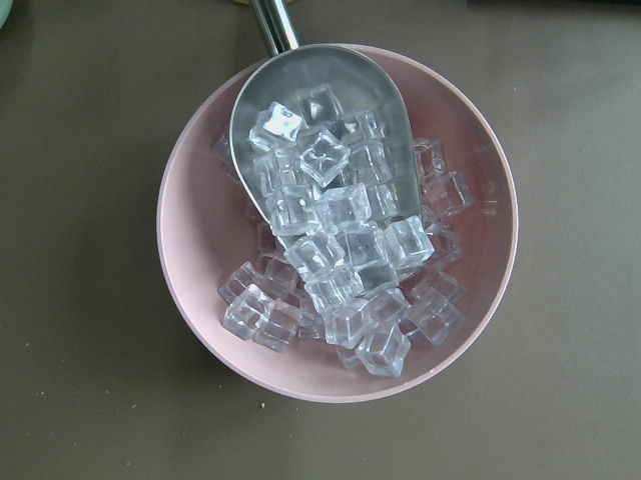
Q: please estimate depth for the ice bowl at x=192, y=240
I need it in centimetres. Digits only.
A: 28.8
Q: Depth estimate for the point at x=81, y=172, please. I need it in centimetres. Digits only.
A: 36.4
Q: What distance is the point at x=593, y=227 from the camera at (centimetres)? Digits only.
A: 34.1
